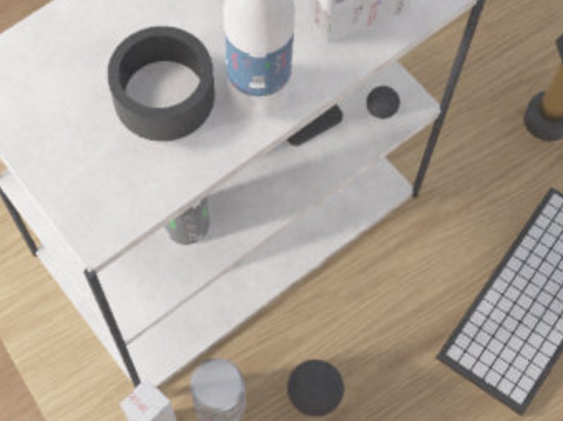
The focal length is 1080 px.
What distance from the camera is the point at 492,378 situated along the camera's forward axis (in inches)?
56.22

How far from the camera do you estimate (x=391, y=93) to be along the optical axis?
1.264m

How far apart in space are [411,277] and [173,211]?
59.3 cm

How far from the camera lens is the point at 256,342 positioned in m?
1.456

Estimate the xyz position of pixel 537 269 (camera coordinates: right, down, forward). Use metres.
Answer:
(0.345, 0.079, 1.490)

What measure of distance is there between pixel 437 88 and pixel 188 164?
704mm

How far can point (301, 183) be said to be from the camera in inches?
49.62

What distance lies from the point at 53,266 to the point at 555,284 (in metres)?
0.680

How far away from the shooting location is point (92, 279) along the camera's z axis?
0.958 metres

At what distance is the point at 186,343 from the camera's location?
1.437 m

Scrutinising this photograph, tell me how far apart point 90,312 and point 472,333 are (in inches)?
20.04

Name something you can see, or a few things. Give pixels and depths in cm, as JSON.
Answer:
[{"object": "keyboard", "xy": [535, 300], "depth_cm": 147.3}, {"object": "ball", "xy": [316, 388], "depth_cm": 136.1}]

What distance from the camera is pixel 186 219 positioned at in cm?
115.3

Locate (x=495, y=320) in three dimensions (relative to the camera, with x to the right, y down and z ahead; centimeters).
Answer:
(28.3, 14.6, 145.8)

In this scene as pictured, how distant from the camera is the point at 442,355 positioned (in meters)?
1.441
